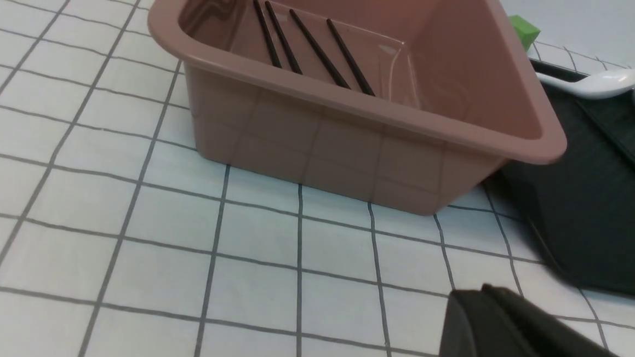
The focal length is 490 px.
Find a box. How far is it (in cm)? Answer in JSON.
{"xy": [350, 143], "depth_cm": 26.8}
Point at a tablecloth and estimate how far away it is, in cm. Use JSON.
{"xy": [98, 218], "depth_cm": 25.5}
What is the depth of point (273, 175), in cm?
30.5
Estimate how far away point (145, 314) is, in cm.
22.7
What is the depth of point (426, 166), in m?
0.275
